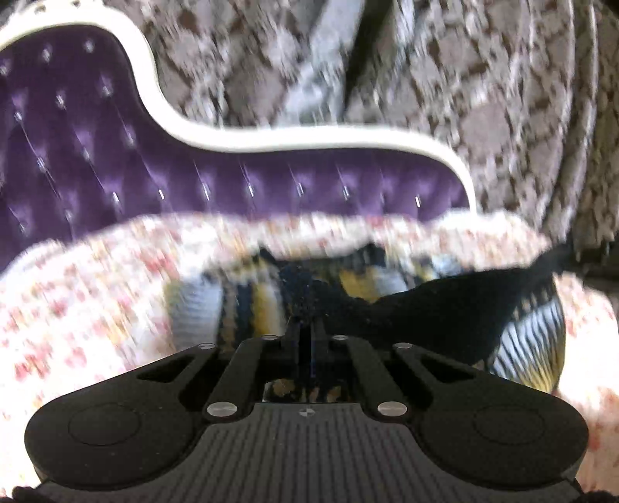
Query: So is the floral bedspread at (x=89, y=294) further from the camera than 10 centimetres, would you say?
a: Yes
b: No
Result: a
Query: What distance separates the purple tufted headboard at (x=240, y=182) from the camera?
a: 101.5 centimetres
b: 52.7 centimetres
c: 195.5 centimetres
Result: b
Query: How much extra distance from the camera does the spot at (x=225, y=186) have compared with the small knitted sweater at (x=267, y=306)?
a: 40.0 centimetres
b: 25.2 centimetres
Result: b
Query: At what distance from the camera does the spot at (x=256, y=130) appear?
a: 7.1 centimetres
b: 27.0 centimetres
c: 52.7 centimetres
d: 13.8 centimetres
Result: c
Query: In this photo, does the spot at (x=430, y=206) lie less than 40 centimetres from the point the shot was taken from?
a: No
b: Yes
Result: a
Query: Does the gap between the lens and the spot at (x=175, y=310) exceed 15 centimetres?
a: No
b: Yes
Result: b
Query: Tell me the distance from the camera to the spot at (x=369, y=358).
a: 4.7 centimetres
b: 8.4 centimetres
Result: b
